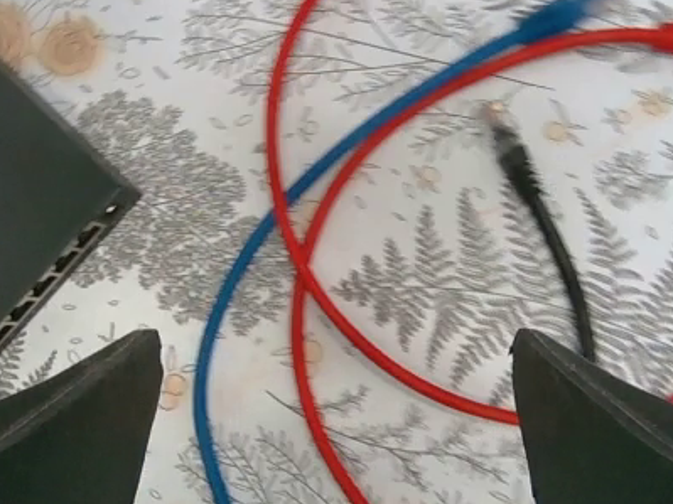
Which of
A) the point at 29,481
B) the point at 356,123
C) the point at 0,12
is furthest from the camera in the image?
the point at 0,12

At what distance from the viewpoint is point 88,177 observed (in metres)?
0.28

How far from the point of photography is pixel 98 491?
0.11m

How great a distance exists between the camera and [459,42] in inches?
11.37

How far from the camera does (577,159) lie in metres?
0.28

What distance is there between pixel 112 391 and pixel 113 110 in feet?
0.72

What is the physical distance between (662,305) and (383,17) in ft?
0.56

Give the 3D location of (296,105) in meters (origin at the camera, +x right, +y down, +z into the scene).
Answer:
(-0.018, -0.065, 0.295)

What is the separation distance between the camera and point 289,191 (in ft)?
0.93

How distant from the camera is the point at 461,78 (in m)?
0.28

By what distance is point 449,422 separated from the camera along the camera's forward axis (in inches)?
10.70

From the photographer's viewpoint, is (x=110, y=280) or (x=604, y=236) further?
(x=110, y=280)

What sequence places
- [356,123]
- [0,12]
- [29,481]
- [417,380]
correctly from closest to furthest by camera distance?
1. [29,481]
2. [417,380]
3. [356,123]
4. [0,12]

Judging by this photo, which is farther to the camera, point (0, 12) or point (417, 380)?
point (0, 12)

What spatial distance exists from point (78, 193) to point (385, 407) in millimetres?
156

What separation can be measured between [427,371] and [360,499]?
5.9cm

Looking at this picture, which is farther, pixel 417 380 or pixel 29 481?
pixel 417 380

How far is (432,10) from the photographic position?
29.2 cm

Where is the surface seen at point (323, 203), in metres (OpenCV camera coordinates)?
(-0.006, -0.021, 0.283)

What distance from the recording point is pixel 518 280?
0.900 ft

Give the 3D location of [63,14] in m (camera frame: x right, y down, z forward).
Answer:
(-0.130, -0.113, 0.315)

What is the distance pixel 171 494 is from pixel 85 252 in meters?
0.11

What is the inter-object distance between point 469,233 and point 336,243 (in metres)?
0.06
